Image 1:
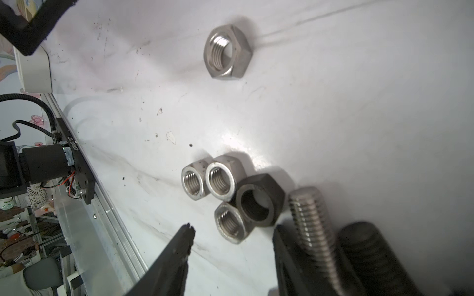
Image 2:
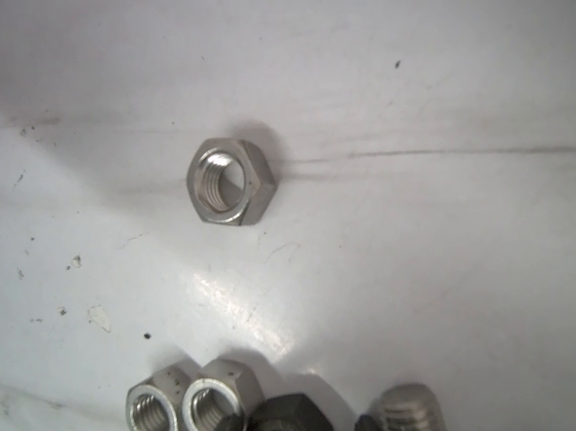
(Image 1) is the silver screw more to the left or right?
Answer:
right
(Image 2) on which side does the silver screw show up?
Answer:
right
